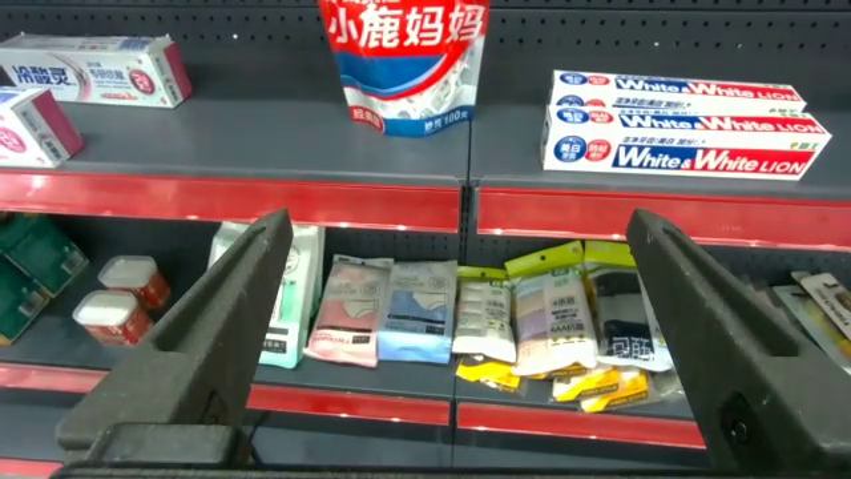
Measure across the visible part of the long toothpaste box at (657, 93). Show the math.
Physical size ≈ 21.0 cm
Edges: (551, 87), (805, 102)
Size in the image = √((805 − 551)² + (102 − 87)²) = 254 px
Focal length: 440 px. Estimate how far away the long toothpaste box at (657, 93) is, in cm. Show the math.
Distance = focal length × physical size ÷ size in the image = 440 × 21.0 ÷ 254 = 36.4 cm
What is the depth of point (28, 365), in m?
0.743
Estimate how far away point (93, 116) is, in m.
0.477
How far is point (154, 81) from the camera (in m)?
0.466
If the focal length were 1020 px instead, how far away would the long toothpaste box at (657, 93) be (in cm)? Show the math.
Distance = focal length × physical size ÷ size in the image = 1020 × 21.0 ÷ 254 = 84.3 cm
